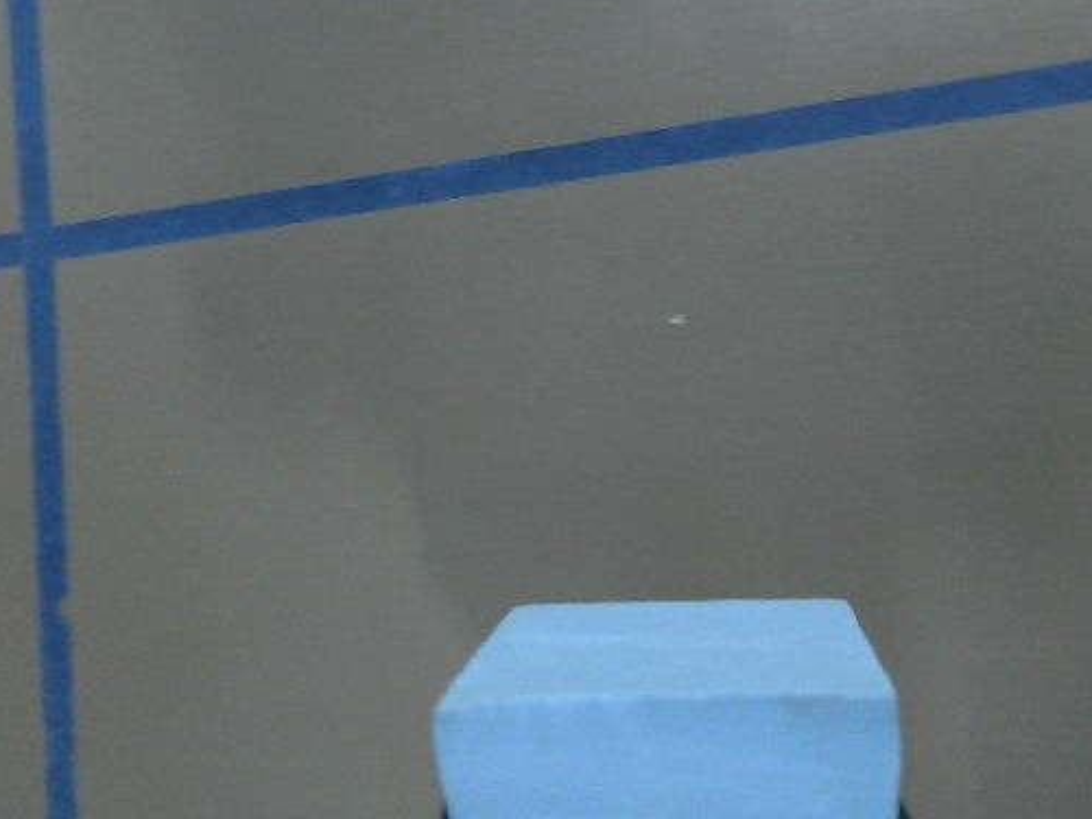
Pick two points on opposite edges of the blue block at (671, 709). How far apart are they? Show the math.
Real span ≈ 6.2 cm
Edges: (437, 709), (896, 709)
Apparent span = 896 − 437 = 459 px
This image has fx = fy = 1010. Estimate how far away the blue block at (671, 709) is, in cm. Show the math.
Depth = focal length × real span ÷ apparent span = 1010 × 6.2 ÷ 459 = 13.6 cm
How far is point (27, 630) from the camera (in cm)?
29.0
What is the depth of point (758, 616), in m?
0.165
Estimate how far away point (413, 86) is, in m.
0.279
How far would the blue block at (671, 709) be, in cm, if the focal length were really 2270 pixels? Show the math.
Depth = focal length × real span ÷ apparent span = 2270 × 6.2 ÷ 459 = 30.7 cm
